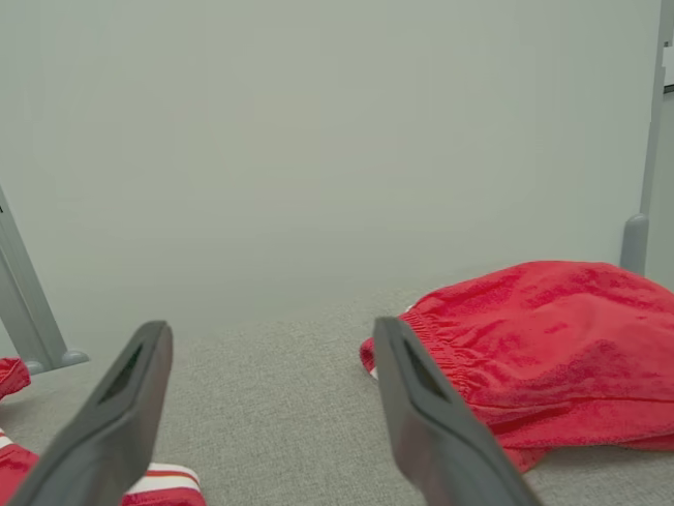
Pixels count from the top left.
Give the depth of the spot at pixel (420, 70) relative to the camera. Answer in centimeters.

73.0 cm

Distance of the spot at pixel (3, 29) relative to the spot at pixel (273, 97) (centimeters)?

33.7 cm

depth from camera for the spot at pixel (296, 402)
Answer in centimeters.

33.6 cm

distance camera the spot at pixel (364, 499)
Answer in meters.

0.258 m

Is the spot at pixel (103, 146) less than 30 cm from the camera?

no

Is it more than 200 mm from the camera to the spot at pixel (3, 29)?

yes

